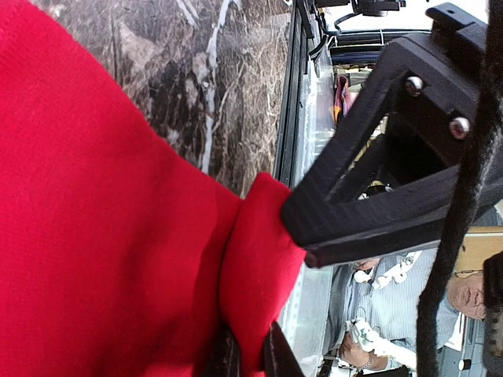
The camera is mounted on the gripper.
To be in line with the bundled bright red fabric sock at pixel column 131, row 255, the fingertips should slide 3 cm left.
